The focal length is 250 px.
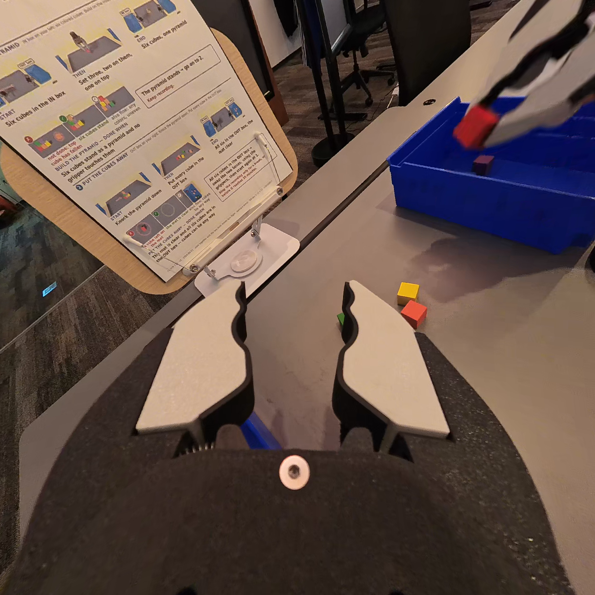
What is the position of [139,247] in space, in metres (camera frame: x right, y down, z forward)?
(-0.218, -0.069, 0.345)

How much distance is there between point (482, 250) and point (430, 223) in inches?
3.92

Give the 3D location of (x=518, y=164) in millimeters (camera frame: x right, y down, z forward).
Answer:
(412, -248, 465)

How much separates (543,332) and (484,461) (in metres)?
0.363

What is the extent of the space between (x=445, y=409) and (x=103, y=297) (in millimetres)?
2565

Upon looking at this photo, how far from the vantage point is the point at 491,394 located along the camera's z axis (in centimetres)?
28.9

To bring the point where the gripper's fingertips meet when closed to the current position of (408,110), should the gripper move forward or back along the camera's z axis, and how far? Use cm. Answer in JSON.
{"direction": "forward", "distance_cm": 56.6}

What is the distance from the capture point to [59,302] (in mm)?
2258

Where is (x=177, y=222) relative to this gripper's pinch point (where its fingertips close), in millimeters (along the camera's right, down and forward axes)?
(-173, -102, 218)

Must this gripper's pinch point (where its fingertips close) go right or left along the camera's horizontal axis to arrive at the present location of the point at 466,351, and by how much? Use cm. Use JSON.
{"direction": "right", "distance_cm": 22.0}

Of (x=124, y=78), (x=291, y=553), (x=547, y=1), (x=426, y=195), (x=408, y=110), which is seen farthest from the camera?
(x=408, y=110)

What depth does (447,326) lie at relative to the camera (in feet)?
1.138

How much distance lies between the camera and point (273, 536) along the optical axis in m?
0.041

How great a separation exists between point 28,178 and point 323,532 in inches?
16.71

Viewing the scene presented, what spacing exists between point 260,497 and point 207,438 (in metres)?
0.026

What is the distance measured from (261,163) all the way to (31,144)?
274mm

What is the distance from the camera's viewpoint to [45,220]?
12.743ft

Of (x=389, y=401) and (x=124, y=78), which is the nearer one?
(x=389, y=401)

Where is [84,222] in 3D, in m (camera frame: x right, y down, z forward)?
(-0.266, -0.093, 0.311)

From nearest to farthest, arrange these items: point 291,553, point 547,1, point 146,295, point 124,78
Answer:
point 291,553
point 547,1
point 124,78
point 146,295

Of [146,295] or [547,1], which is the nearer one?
[547,1]

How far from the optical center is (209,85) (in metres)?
0.349

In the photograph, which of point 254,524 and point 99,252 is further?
point 99,252

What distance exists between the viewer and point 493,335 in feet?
1.059

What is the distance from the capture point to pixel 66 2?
10.91 inches

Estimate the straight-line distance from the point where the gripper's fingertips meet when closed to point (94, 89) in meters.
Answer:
0.366

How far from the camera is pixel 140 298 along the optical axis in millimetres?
1875
